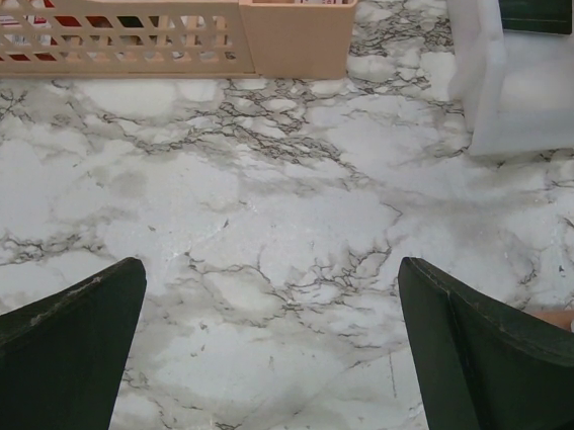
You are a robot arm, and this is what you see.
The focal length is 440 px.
The estimated depth of the spot at <496, 316> from the camera is 9 centimeters.
How much farther the spot at <522, 198> is than the spot at <22, 399> from the camera: 23 centimeters.
The range from the camera to the spot at <139, 224> is 33 centimeters.
